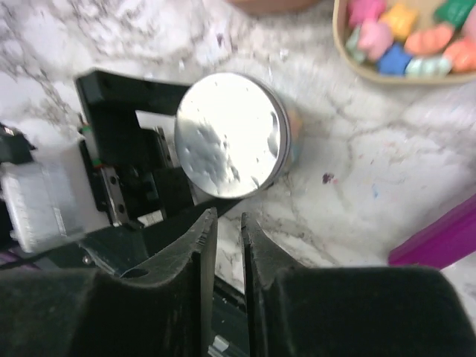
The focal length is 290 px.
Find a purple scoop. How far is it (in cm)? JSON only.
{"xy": [447, 241], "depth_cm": 17.7}
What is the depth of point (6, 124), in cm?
42.4
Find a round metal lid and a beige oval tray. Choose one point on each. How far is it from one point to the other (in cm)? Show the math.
Round metal lid: at (230, 129), depth ~ 19.2 cm
Beige oval tray: at (341, 15), depth ~ 18.2 cm
Difference across the image ~ 10.0 cm
Depth difference = 19.2 - 18.2 = 1.0 cm
Distance = sqrt(difference across the image**2 + depth difference**2) = sqrt(10.0**2 + 1.0**2) = 10.0 cm
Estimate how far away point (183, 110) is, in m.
0.21
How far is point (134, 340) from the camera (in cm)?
5.2
